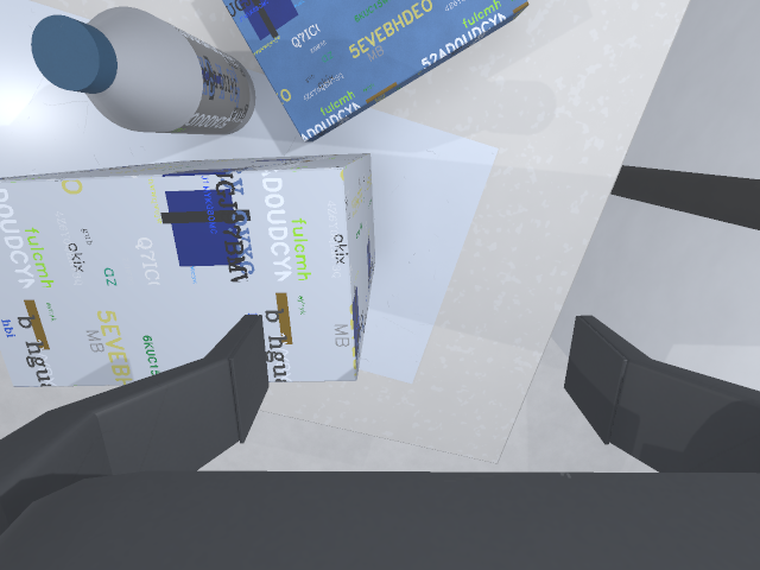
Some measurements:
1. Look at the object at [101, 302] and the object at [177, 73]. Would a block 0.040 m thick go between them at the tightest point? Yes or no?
No
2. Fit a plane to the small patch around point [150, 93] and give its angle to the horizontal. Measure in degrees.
61
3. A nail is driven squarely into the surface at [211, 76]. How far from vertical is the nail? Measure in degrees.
90
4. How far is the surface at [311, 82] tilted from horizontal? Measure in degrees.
0
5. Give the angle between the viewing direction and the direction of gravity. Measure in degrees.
19
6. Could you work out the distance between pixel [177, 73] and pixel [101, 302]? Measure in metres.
0.131
